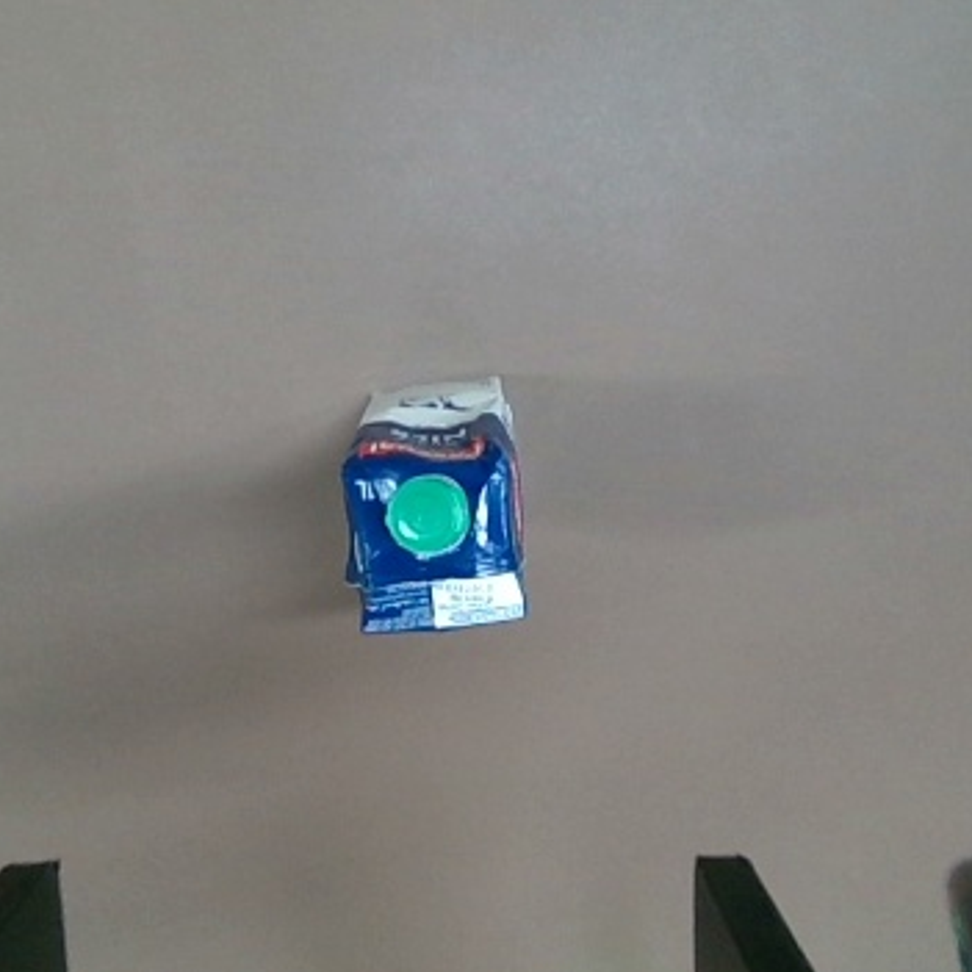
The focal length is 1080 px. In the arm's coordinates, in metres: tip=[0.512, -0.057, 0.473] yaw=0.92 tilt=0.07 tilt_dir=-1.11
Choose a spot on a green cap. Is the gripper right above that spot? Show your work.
Green cap: at (427, 510)
Going straight down, the gripper lands at: (436, 516)
Error right in the image ≈ -0.003 m
Error up in the image ≈ 0.001 m
Image right, in the arm's axes = (cos(yaw), sin(yaw)) = (cos(0.92), sin(0.92)) = (0.606, 0.796)
Image up, in the arm's axes = (-sin(yaw), cos(yaw)) = (-0.796, 0.606)
Move = error right × image right + error up × image up = -0.003 × (0.606, 0.796) + 0.001 × (-0.796, 0.606) = (-0.003, -0.002) m
Goal = tip + move = (0.512, -0.057) + (-0.003, -0.002) = (0.509, -0.059) m
Length of the move = √((-0.003)² + (-0.002)²) = 0.004 m
Lined up (within 0.02 m)? 0.004 < 0.02, so yes
